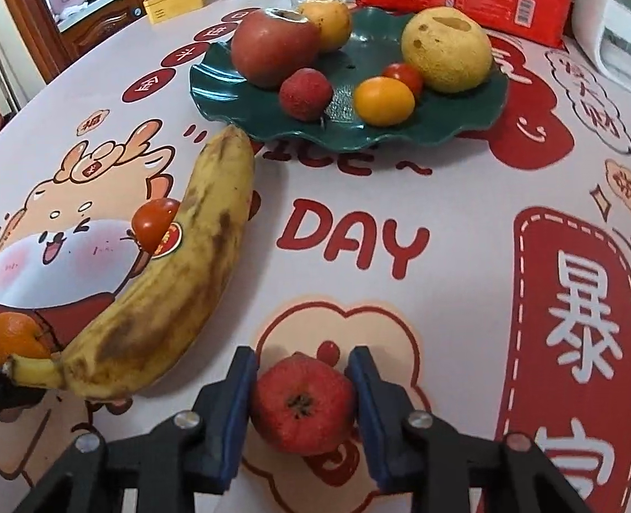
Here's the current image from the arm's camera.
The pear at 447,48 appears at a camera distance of 17.5 centimeters.
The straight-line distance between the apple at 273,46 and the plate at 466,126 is 13.2 centimeters.
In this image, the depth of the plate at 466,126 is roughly 16.2 centimeters.
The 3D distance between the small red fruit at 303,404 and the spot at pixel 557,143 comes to 24.9 centimeters.
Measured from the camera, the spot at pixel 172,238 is 12.5 centimeters away.
